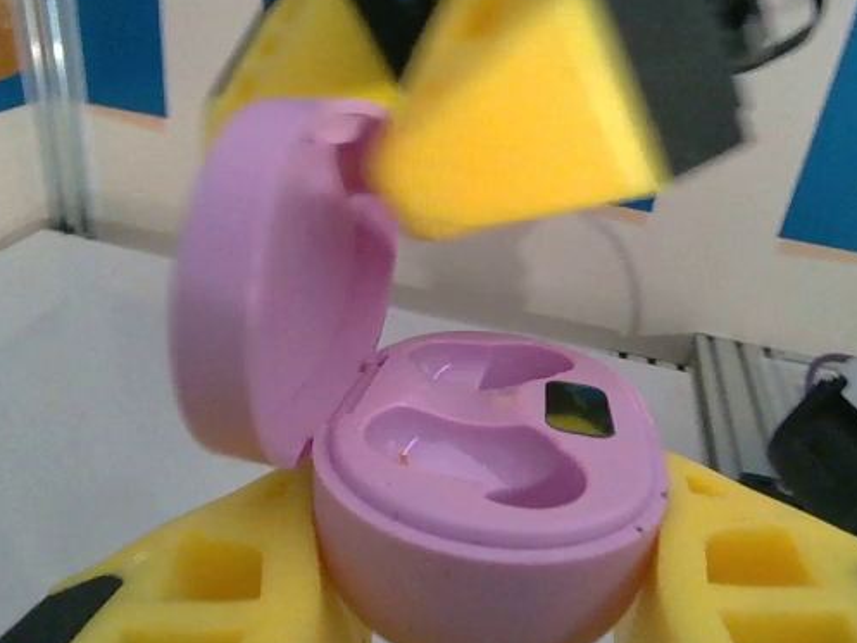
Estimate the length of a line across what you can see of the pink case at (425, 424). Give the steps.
Physical size ≈ 6.1 cm
Opposite edges: (200, 177), (609, 626)
Apparent size = sqrt((609 - 200)^2 + (626 - 177)^2) = 607 px
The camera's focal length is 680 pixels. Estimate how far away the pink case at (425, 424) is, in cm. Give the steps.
Distance from the camera = focal length * physical size / apparent size = 680 * 6.1 / 607 = 6.8 cm
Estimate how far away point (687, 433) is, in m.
0.575
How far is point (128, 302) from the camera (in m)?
0.639
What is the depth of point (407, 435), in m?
0.078
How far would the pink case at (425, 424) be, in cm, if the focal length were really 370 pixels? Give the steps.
Distance from the camera = focal length * physical size / apparent size = 370 * 6.1 / 607 = 3.7 cm
